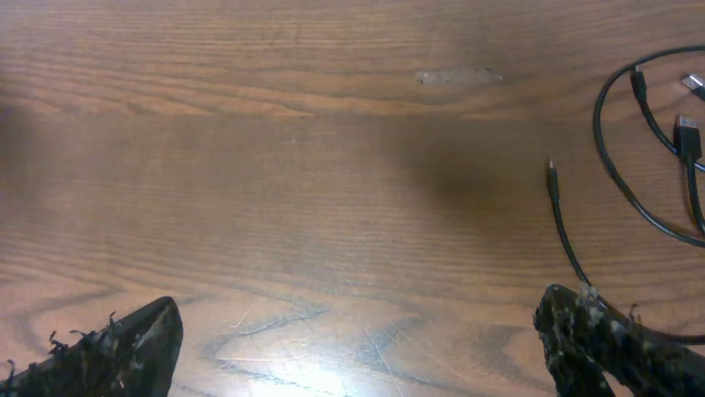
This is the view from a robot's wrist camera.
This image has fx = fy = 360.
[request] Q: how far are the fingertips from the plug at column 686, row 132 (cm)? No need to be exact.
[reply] 37 cm
